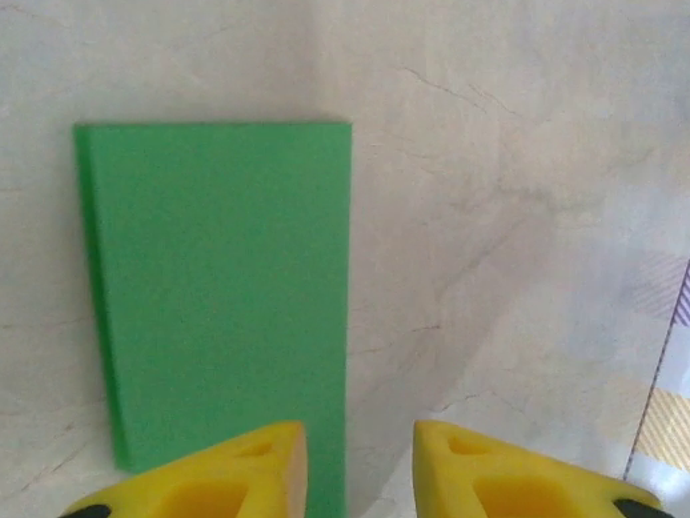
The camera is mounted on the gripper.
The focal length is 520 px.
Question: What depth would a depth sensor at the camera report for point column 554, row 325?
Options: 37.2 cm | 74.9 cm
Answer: 37.2 cm

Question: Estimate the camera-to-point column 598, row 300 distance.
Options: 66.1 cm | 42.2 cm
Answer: 42.2 cm

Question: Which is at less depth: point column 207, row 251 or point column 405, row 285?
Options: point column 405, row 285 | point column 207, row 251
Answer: point column 207, row 251

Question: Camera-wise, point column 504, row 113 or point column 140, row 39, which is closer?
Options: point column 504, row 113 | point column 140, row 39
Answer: point column 140, row 39

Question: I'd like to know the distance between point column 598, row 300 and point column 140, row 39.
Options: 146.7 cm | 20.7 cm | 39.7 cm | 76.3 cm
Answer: 39.7 cm

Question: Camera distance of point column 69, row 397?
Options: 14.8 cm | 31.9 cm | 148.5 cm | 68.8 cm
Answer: 14.8 cm

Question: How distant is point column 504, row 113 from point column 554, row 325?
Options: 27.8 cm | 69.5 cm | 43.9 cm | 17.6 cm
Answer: 17.6 cm

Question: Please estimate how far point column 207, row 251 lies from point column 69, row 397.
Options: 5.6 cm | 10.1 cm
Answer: 5.6 cm

